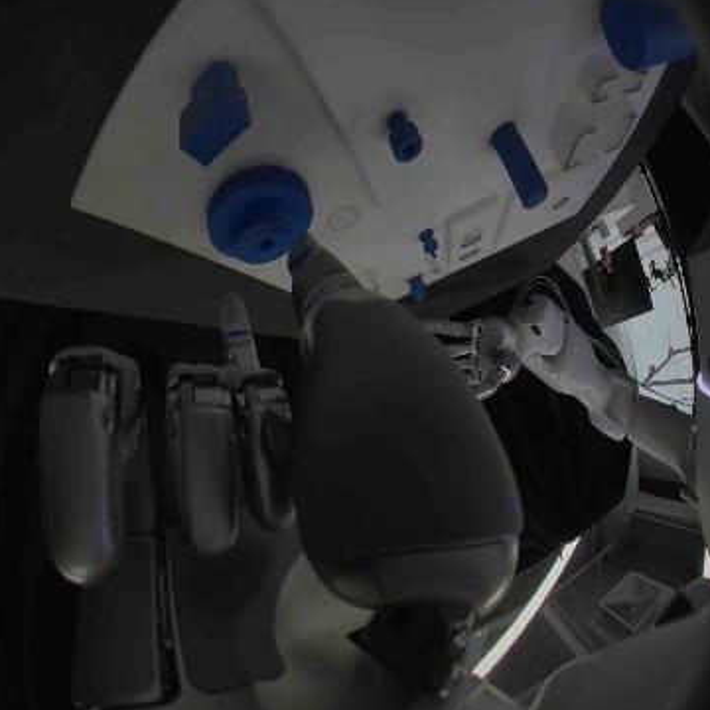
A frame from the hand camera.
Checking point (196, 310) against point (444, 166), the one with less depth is point (444, 166).
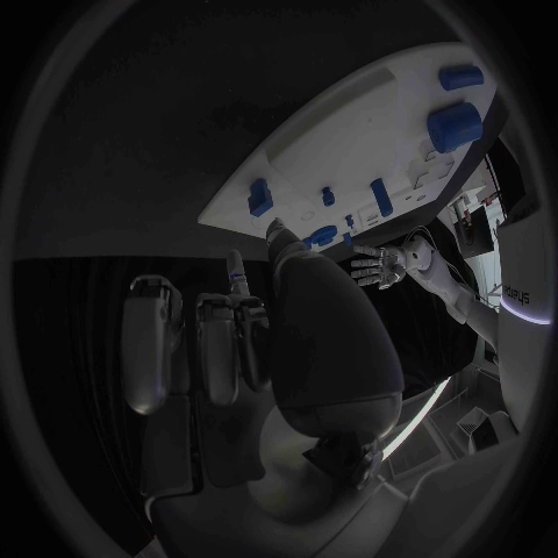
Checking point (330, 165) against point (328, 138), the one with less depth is point (328, 138).
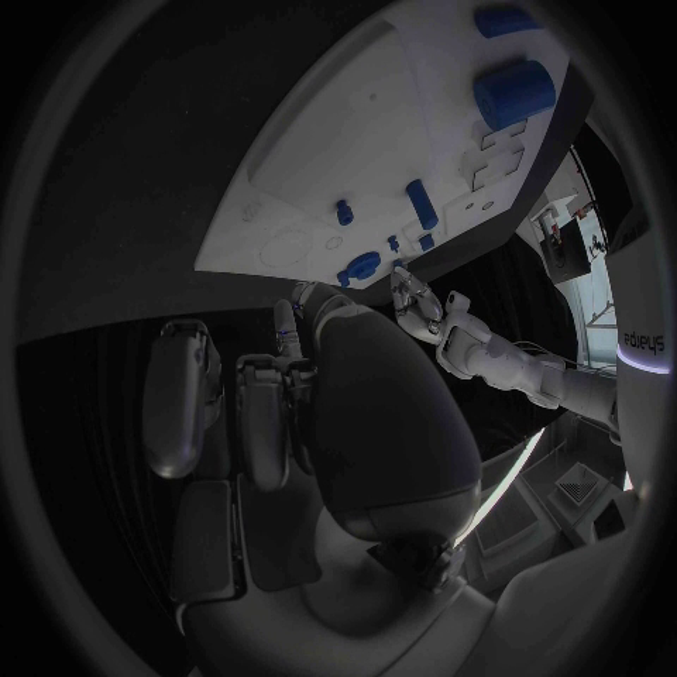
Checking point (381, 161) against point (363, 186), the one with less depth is point (381, 161).
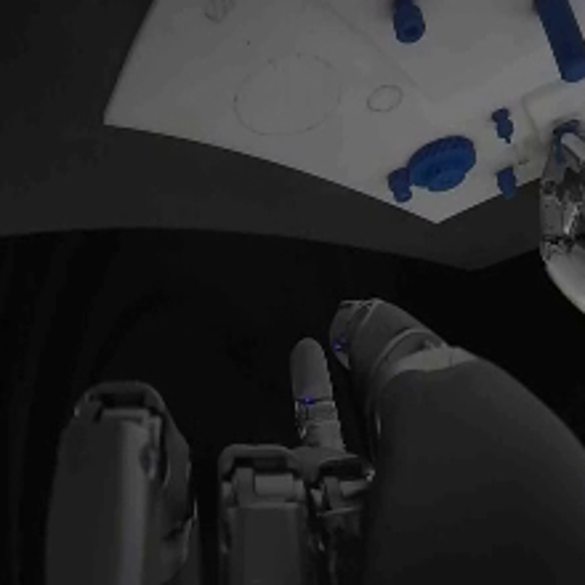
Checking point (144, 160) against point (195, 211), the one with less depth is point (144, 160).
